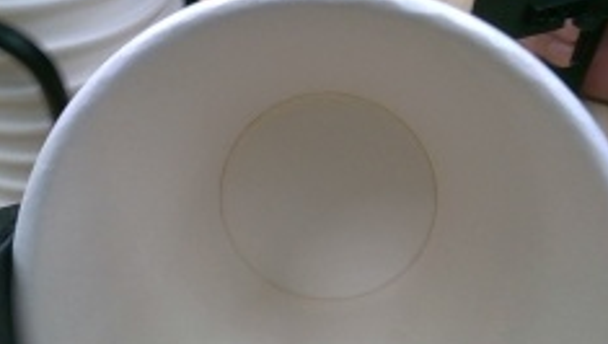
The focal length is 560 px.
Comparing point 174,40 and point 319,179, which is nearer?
point 174,40

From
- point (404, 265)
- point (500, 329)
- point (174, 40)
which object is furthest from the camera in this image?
point (404, 265)

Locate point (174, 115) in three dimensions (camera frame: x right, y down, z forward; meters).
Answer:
(-0.017, -0.008, 0.074)

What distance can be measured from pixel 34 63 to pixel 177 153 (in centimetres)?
6.5

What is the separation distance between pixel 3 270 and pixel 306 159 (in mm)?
50

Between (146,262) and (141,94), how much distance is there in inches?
1.13

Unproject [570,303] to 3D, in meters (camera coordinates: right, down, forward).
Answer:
(0.030, 0.015, 0.068)

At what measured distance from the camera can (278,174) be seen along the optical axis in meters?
0.10

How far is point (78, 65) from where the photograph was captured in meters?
0.14

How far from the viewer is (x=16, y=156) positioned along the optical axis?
15.7 cm

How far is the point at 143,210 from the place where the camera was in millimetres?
80

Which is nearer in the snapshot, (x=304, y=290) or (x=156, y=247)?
(x=156, y=247)

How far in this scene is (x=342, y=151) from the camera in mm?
95

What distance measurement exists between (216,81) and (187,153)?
1.5cm

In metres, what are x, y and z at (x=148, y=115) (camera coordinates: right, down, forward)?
(-0.020, -0.007, 0.069)

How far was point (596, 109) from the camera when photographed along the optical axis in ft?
1.14

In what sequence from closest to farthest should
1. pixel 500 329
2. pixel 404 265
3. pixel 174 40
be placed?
pixel 174 40
pixel 500 329
pixel 404 265

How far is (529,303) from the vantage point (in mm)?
75

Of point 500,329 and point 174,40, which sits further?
point 500,329

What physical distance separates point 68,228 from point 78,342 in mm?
16

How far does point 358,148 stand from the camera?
0.311ft

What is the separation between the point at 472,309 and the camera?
0.09 meters

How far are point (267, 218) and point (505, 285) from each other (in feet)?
0.13
